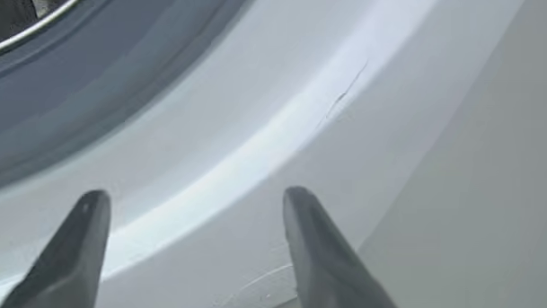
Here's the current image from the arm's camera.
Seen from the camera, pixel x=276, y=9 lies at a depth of 0.20 meters.
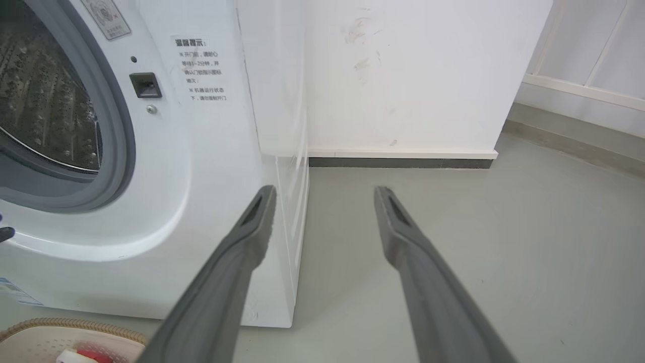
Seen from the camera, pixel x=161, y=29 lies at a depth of 0.18 meters.
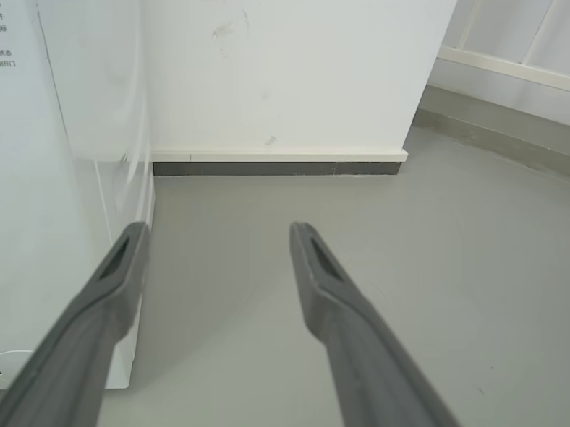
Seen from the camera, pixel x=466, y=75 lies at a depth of 1.46 meters.
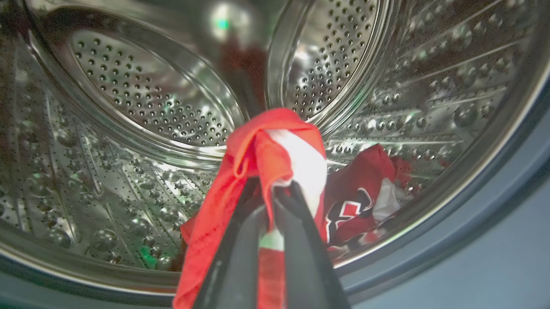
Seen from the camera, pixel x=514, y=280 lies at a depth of 0.13 meters.
